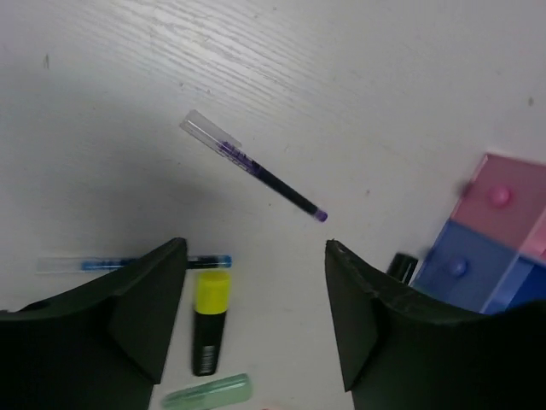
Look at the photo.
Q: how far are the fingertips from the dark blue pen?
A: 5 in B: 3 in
A

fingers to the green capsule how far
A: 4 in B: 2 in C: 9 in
C

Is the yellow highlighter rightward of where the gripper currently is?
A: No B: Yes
A

